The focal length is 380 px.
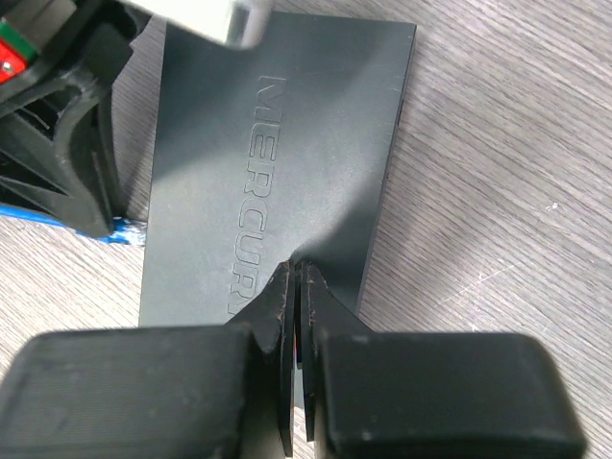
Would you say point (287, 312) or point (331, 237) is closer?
point (287, 312)

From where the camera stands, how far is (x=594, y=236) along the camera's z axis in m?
0.147

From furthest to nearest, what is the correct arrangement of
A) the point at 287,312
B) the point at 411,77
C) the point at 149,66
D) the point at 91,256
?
the point at 91,256 → the point at 149,66 → the point at 411,77 → the point at 287,312

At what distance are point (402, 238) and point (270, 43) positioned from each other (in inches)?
3.79

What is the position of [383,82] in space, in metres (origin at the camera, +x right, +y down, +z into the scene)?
(0.028, -0.053, 0.135)

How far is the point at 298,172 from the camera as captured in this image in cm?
14.8

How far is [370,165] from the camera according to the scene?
14.1cm

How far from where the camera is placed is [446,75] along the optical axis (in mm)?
153

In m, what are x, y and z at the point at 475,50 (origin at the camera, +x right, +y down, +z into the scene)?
(0.068, -0.072, 0.149)

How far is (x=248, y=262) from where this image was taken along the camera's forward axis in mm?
159

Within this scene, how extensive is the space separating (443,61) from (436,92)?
12 millimetres

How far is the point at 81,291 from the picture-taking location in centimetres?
21.6

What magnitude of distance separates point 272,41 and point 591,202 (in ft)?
0.455

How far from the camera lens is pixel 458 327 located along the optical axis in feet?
0.543

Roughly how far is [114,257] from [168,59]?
0.367 feet

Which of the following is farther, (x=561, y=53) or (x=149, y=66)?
(x=149, y=66)

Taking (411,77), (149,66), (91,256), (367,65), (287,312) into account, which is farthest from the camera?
(91,256)

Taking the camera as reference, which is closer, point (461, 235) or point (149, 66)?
point (461, 235)

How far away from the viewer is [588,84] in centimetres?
14.1

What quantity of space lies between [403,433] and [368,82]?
128mm

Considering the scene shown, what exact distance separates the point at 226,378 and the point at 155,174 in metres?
0.147

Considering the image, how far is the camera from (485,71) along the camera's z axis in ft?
0.488

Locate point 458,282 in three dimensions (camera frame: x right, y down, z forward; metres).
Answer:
(0.066, 0.023, 0.163)
